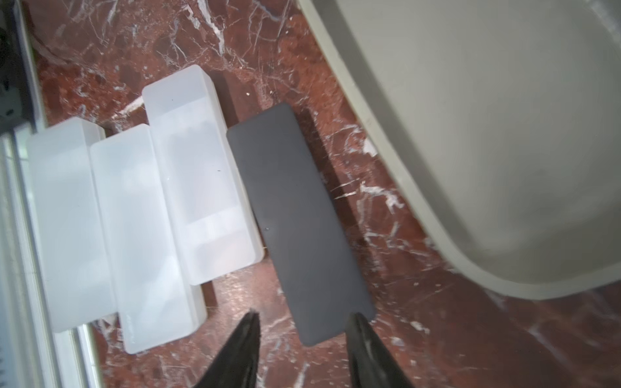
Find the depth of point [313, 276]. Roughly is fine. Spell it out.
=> nineteen centimetres
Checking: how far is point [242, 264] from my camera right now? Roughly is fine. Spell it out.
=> nineteen centimetres
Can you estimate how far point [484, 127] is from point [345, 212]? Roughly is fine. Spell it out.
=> fifteen centimetres
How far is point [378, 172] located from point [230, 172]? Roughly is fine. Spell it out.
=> fourteen centimetres
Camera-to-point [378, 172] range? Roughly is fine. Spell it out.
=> twenty-two centimetres
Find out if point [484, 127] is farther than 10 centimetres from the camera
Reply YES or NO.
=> YES
